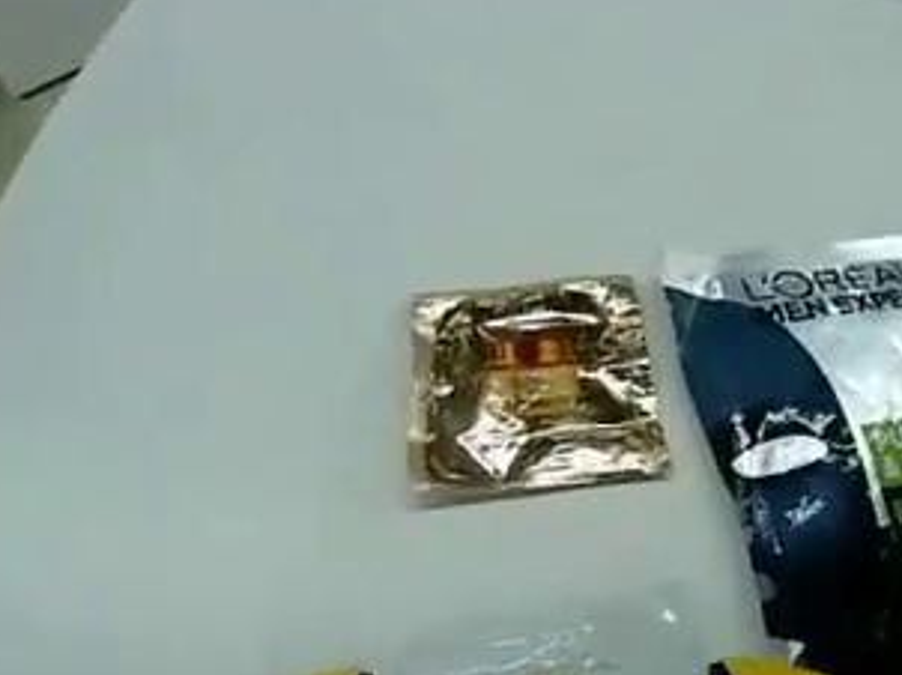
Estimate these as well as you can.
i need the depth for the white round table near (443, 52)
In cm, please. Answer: About 25.1 centimeters from the camera.
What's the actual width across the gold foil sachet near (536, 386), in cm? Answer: About 6.2 centimeters.
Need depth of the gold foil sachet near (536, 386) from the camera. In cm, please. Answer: 16.3 centimeters.
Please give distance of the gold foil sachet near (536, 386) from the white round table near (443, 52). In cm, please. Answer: Straight line: 17.7 centimeters.
